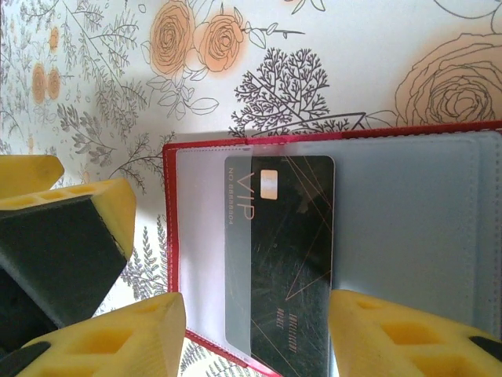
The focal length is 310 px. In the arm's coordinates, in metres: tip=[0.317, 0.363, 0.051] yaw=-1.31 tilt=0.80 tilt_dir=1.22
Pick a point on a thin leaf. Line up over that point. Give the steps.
Thin leaf: pixel (202, 106)
Where the gripper would land: (305, 281)
Gap right in the image ≈ -0.060 m
Gap up in the image ≈ 0.076 m
Image right, in the arm's axes = (cos(yaw), sin(yaw)) = (cos(-1.31), sin(-1.31)) = (0.258, -0.966)
Image up, in the arm's axes = (-sin(yaw), cos(yaw)) = (0.966, 0.258)
Move = gap right · image right + gap up · image up = -0.060 · (0.258, -0.966) + 0.076 · (0.966, 0.258) = (0.058, 0.078) m
Goal = tip + move = (0.317, 0.363) + (0.058, 0.078) = (0.375, 0.441) m
Length of the move = √(0.058² + 0.078²) = 0.097 m
Lined up to begin with (within 0.02 m)? 0.097 ≥ 0.02, so no
